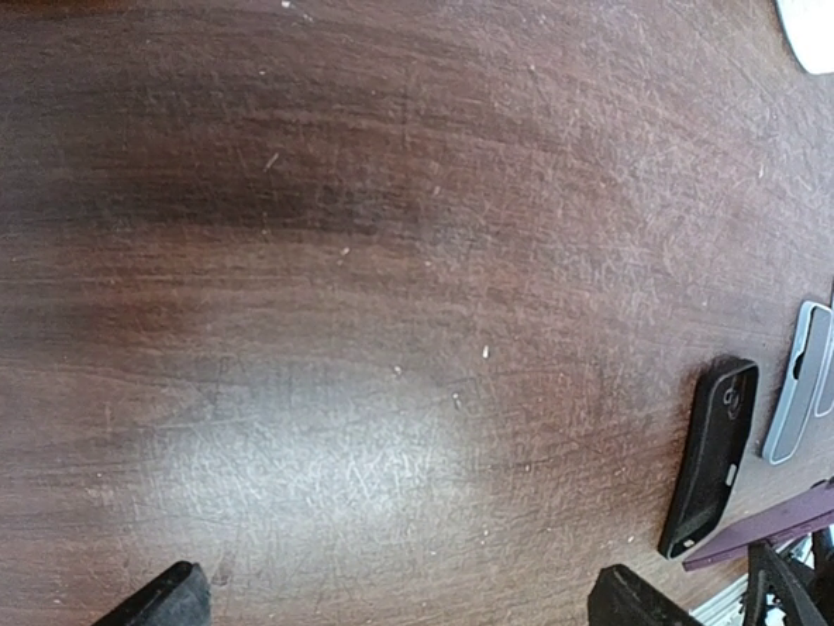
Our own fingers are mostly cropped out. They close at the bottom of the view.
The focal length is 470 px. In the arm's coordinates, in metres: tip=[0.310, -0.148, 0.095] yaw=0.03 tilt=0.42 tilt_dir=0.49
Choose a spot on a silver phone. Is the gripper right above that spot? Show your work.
Silver phone: at (799, 381)
Going straight down, the gripper lands at: (311, 442)
Gap right in the image ~ 0.411 m
Gap up in the image ~ -0.025 m (measured in the arm's xy plane; from this camera angle, the point appears above the landing spot)
Image right, in the arm's axes = (cos(yaw), sin(yaw)) = (cos(0.03), sin(0.03)) = (1.000, 0.030)
Image up, in the arm's axes = (-sin(yaw), cos(yaw)) = (-0.030, 1.000)
Move = gap right * image right + gap up * image up = 0.411 * (1.000, 0.030) + (-0.025) * (-0.030, 1.000) = (0.412, -0.013) m
New position = tip + move = (0.310, -0.148) + (0.412, -0.013) = (0.722, -0.161) m
Distance to move = sqrt(0.412**2 + (-0.013)**2) = 0.412 m
Lined up (within 0.02 m)? 0.412 >= 0.02, so no
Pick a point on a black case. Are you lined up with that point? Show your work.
Black case: at (710, 458)
Going straight down, the gripper lands at: (311, 442)
Gap right in the image ~ 0.271 m
Gap up in the image ~ -0.066 m
Image right, in the arm's axes = (cos(yaw), sin(yaw)) = (cos(0.03), sin(0.03)) = (1.000, 0.030)
Image up, in the arm's axes = (-sin(yaw), cos(yaw)) = (-0.030, 1.000)
Move = gap right * image right + gap up * image up = 0.271 * (1.000, 0.030) + (-0.066) * (-0.030, 1.000) = (0.273, -0.058) m
New position = tip + move = (0.310, -0.148) + (0.273, -0.058) = (0.583, -0.206) m
Distance to move = sqrt(0.273**2 + (-0.058)**2) = 0.279 m
Lined up (within 0.02 m)? 0.279 >= 0.02, so no
